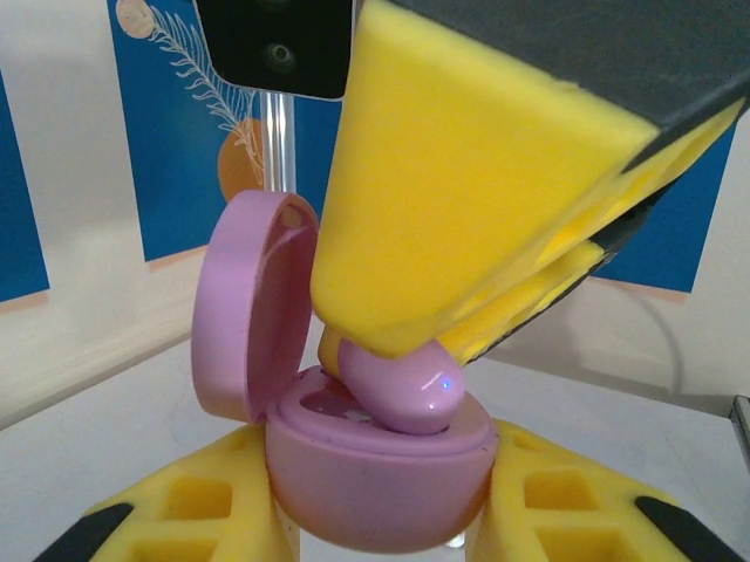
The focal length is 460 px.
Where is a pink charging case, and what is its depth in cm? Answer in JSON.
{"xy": [368, 486], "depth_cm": 6.1}
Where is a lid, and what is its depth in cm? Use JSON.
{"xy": [246, 252], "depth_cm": 6.4}
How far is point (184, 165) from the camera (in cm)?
66.7
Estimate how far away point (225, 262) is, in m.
0.063
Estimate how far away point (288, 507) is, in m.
0.067
